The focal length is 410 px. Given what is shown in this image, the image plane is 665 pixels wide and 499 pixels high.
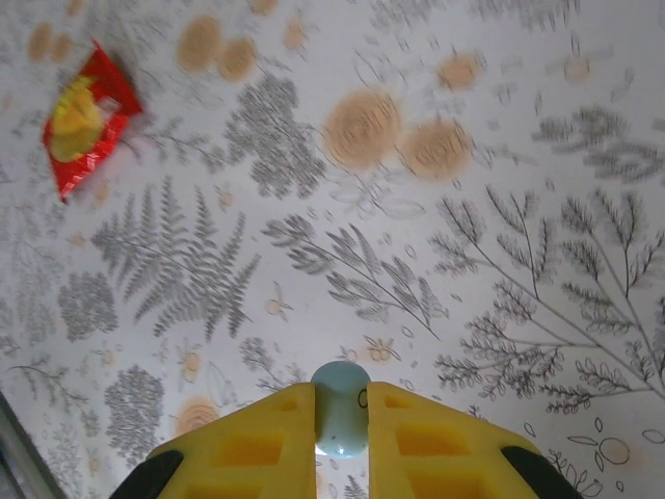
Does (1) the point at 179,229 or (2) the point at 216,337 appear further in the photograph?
(1) the point at 179,229

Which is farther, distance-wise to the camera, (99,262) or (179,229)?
(99,262)

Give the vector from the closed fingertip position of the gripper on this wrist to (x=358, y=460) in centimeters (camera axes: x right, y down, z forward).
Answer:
(1.0, 6.3, 9.5)

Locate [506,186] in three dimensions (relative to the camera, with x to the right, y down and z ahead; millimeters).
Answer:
(73, -27, 173)

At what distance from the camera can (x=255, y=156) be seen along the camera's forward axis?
240 mm

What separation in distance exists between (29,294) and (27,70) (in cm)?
21.6

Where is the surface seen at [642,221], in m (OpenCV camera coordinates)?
(0.115, -0.010, 0.150)

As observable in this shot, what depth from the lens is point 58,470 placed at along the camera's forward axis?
0.29 meters

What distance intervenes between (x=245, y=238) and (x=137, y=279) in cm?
9.5

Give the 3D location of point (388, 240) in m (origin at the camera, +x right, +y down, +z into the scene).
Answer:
(0.025, -0.004, 0.195)

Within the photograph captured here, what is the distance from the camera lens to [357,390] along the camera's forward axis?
8.9 cm

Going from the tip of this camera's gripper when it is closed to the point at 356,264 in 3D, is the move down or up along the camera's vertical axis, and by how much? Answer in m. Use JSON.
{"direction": "up", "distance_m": 0.028}

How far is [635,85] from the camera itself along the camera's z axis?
156 mm

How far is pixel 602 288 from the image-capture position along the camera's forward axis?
0.15 m

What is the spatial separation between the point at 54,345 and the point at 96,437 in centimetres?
8.3

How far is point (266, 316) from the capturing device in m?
0.22

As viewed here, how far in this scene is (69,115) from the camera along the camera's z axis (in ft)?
1.01

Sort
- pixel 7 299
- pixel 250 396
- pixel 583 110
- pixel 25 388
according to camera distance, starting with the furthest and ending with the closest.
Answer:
pixel 7 299, pixel 25 388, pixel 250 396, pixel 583 110

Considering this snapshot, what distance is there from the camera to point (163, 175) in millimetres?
275

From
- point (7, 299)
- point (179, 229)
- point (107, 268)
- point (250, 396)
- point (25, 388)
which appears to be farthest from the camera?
point (7, 299)

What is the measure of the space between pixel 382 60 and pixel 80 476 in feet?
1.09

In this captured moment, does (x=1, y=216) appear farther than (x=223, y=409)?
Yes

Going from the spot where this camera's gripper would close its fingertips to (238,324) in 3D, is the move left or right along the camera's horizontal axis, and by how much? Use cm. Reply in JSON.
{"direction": "left", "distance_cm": 5.6}

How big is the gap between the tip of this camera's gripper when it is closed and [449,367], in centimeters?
9.7

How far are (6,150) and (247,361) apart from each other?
0.34 meters

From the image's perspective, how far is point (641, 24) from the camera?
157mm

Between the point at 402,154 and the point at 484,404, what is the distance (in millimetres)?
118
